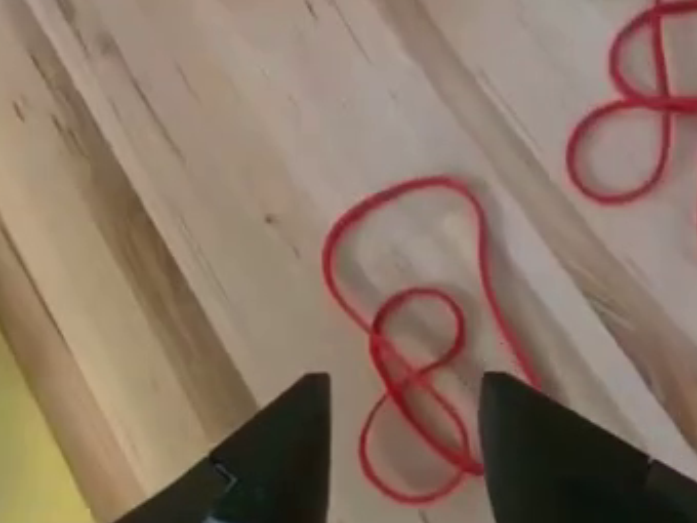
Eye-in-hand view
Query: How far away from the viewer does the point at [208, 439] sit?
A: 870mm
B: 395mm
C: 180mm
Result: C
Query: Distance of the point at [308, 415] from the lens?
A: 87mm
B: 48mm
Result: A
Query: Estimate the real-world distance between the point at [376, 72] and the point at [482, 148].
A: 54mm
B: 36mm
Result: B
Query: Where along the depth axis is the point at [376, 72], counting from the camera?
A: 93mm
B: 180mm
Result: B
